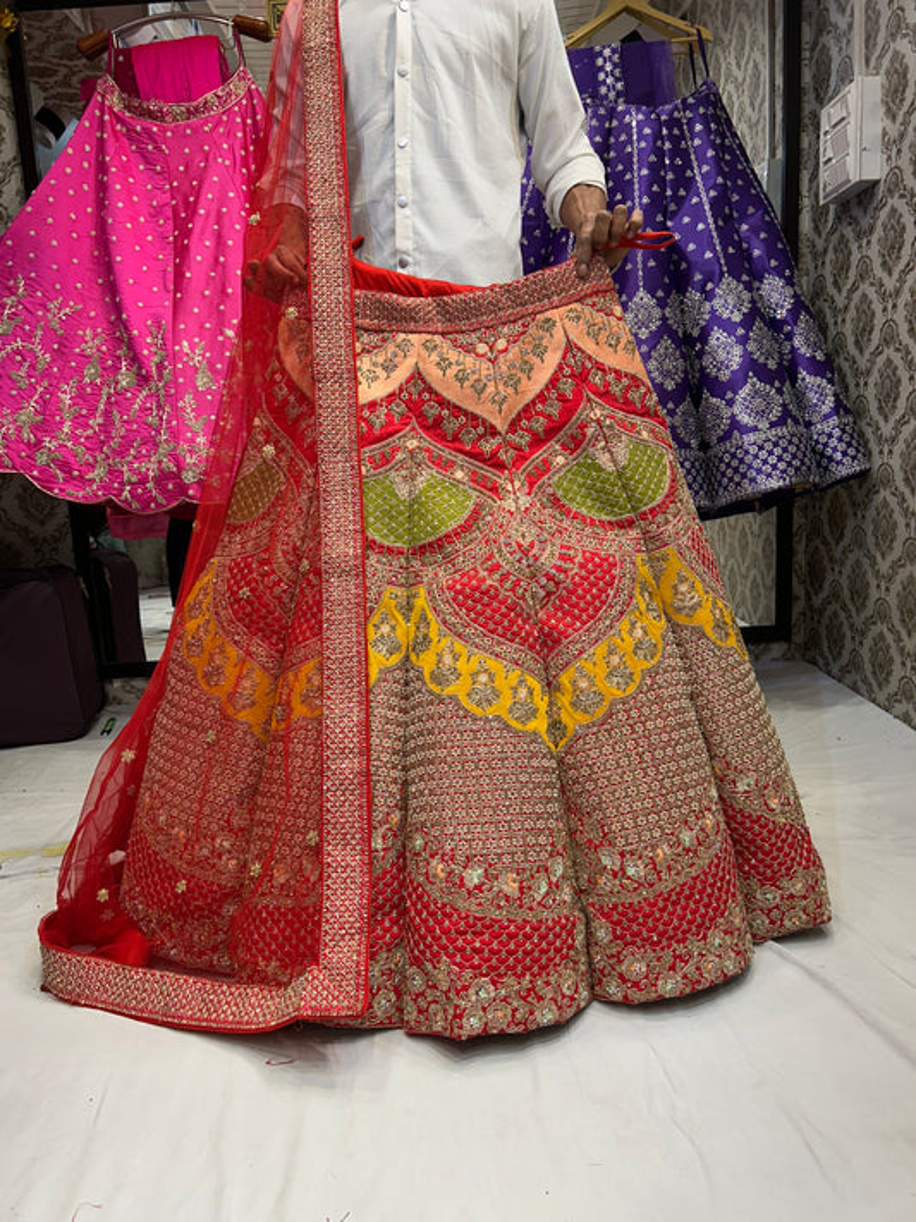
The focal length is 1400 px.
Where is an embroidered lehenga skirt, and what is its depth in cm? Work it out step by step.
Pixel: (476, 712)
Opposite edges: (284, 1021), (614, 293)
Size in pixels = √((614 - 284)² + (1021 - 293)²) = 799 px
Physical size ≈ 104.4 cm
Depth = focal length · physical size / size in pixels = 1400 · 104.4 / 799 = 182.9 cm
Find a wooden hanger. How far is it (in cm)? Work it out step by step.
Pixel: (236, 23)
Opposite edges: (78, 38), (265, 21)
Size in pixels = √((265 - 78)² + (38 - 21)²) = 188 px
Physical size ≈ 39.4 cm
Depth = focal length · physical size / size in pixels = 1400 · 39.4 / 188 = 293.4 cm
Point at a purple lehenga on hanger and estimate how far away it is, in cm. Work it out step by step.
Pixel: (708, 287)
Opposite edges: (609, 47), (787, 490)
Size in pixels = √((787 - 609)² + (490 - 47)²) = 477 px
Physical size ≈ 98.4 cm
Depth = focal length · physical size / size in pixels = 1400 · 98.4 / 477 = 288.8 cm
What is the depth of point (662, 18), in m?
2.99
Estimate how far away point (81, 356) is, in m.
2.76
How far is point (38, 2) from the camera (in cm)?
310.8
